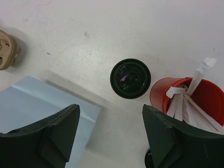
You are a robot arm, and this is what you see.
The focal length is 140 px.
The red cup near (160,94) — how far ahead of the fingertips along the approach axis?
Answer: 8.9 centimeters
